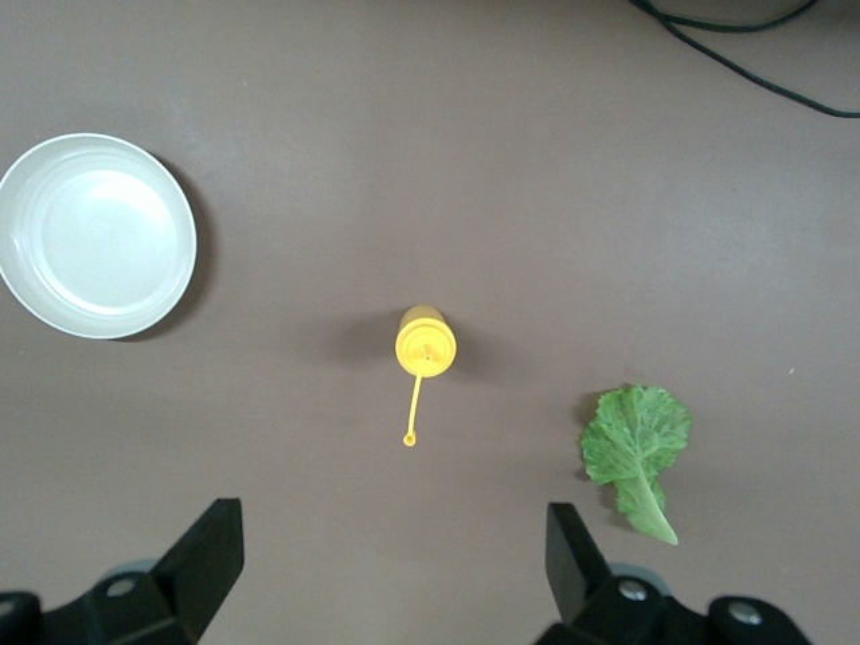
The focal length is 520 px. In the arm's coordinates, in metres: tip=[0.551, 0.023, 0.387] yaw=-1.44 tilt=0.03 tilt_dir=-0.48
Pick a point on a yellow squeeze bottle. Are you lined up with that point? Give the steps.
Yellow squeeze bottle: at (423, 340)
Going straight down, the gripper lands at: (411, 372)
Error right in the image ≈ 0.009 m
Error up in the image ≈ 0.026 m
Image right, in the arm's axes = (cos(yaw), sin(yaw)) = (cos(-1.44), sin(-1.44)) = (0.130, -0.991)
Image up, in the arm's axes = (-sin(yaw), cos(yaw)) = (0.991, 0.130)
Move = error right * image right + error up * image up = 0.009 * (0.130, -0.991) + 0.026 * (0.991, 0.130) = (0.027, -0.006) m
Goal = tip + move = (0.551, 0.023) + (0.027, -0.006) = (0.578, 0.017) m
Distance to move = sqrt(0.027^2 + (-0.006)^2) = 0.028 m
Lined up (within 0.02 m)? 0.028 >= 0.02, so no
